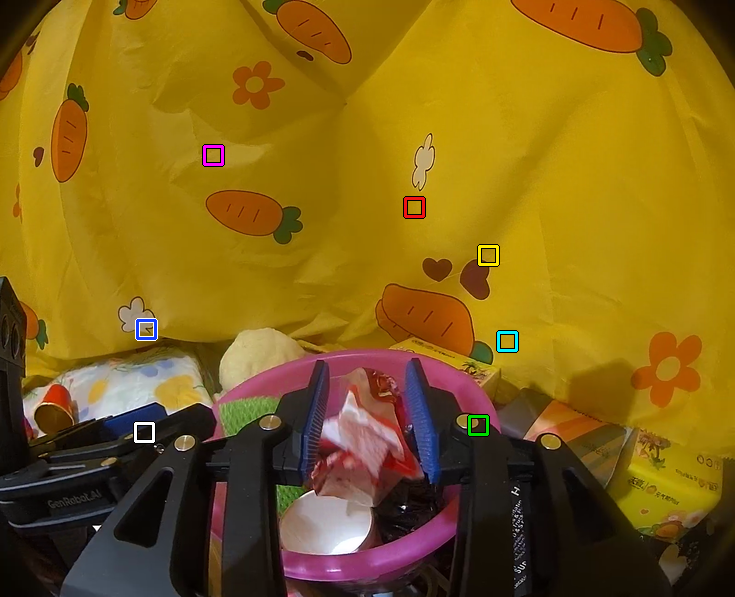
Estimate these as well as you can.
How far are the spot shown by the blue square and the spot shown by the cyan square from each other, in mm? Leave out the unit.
506
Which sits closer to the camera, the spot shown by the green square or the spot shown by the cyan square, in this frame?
spot shown by the green square
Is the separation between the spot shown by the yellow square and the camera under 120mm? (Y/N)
N
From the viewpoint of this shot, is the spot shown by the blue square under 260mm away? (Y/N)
N
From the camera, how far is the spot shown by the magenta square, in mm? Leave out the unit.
372
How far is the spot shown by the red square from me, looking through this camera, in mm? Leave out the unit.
335
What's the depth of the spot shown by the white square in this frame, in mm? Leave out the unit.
83
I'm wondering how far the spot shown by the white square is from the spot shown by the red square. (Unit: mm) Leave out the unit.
342
